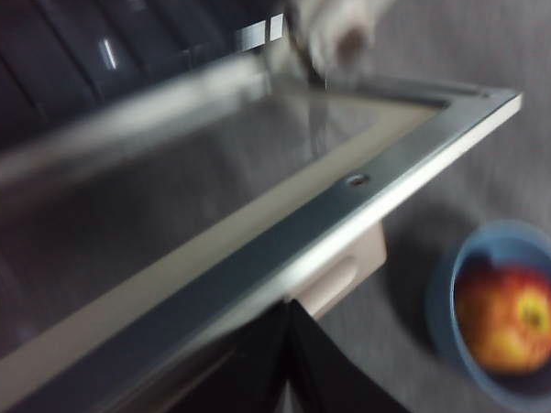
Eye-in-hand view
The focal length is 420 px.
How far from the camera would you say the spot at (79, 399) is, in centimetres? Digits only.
9.3
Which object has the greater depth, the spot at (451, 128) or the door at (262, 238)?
spot at (451, 128)
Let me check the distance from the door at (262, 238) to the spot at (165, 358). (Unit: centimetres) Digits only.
4.3
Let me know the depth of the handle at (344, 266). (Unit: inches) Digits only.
6.2
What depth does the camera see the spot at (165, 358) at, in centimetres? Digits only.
9.7
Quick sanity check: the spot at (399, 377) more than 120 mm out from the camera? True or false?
True
